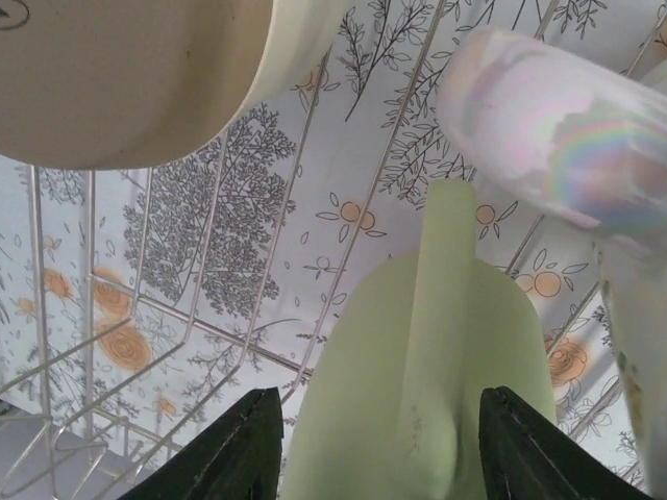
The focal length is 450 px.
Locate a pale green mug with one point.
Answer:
[344,365]

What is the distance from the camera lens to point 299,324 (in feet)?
0.797

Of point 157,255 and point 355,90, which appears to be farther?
point 157,255

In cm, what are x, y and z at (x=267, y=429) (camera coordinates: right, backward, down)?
(-1.2, -8.6, 3.4)

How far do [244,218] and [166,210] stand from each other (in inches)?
1.73

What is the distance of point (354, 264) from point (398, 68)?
90mm

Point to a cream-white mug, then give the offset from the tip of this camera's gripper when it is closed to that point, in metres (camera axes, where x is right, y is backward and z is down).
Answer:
[104,83], offset (-0.052, 0.007, -0.065)

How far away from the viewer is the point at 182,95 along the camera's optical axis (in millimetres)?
87

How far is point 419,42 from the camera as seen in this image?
16.2 centimetres

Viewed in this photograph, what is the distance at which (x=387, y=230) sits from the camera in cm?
20.1

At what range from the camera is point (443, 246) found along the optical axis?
0.361 feet

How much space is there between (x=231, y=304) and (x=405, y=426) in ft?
0.571

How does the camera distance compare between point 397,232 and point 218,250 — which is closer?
point 397,232

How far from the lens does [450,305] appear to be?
102 millimetres

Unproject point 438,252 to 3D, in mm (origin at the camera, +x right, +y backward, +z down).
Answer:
(26, -109, 1)

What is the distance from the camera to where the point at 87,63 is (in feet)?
0.282

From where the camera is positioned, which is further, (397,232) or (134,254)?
(134,254)

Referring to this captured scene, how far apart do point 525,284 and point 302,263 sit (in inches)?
4.12

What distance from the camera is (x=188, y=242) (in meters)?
0.240
